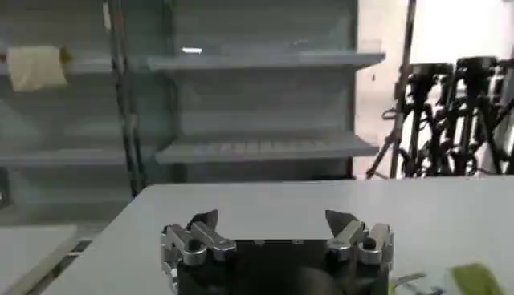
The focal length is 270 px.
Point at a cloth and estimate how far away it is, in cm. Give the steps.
Position in the image: (34, 65)
Edges: (32, 47), (39, 89)
Apparent size = √((39 − 32)² + (89 − 47)²) = 43 px
Physical size ≈ 14.8 cm
Distance = focal length × physical size / apparent size = 270 × 14.8 / 43 = 92.9 cm
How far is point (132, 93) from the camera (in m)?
0.903
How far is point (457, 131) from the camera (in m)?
1.247
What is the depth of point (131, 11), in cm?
90.5
